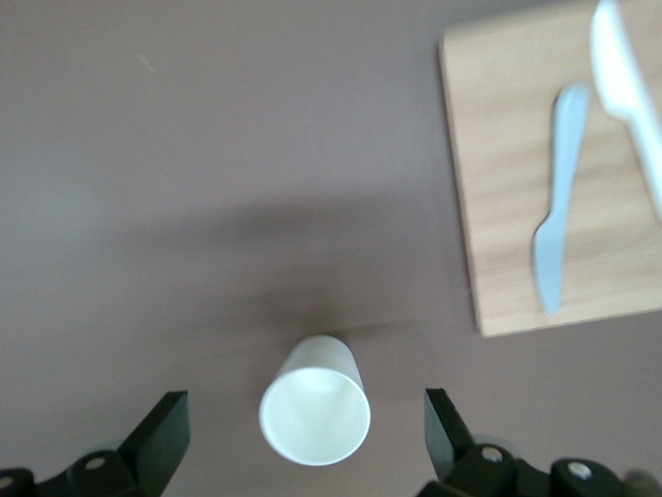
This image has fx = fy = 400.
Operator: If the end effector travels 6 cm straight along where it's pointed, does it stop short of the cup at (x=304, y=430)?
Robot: Yes
